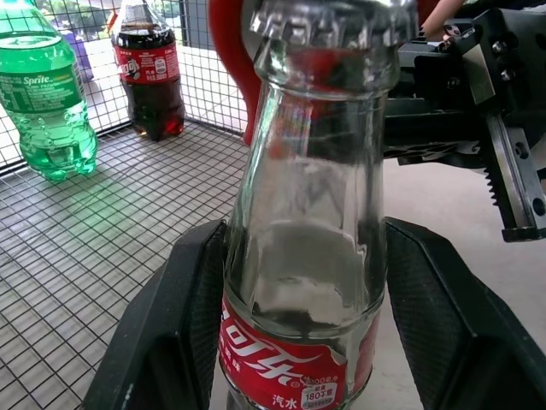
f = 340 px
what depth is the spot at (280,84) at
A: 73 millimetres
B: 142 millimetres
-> A
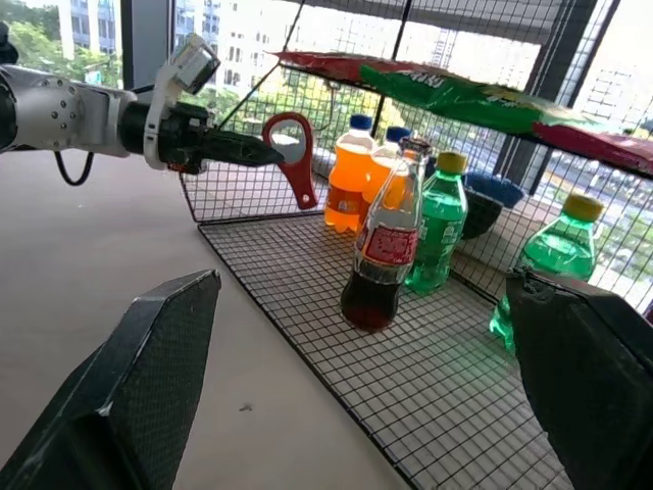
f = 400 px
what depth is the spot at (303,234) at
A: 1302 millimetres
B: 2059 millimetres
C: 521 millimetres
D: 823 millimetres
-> C
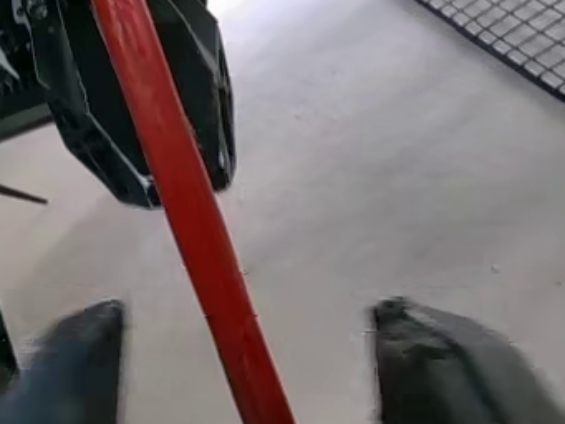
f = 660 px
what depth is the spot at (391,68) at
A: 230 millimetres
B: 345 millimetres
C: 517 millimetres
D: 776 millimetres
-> B
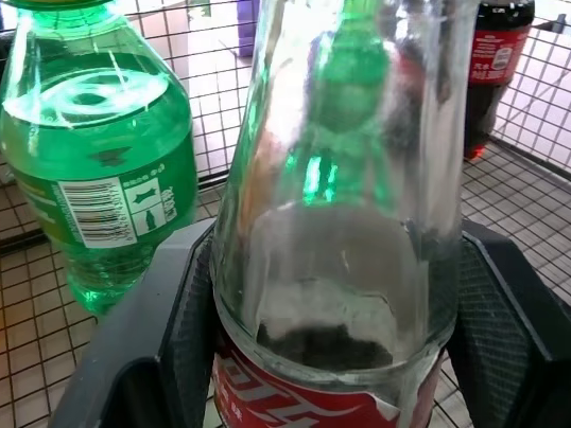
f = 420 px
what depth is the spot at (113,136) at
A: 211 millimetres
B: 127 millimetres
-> B
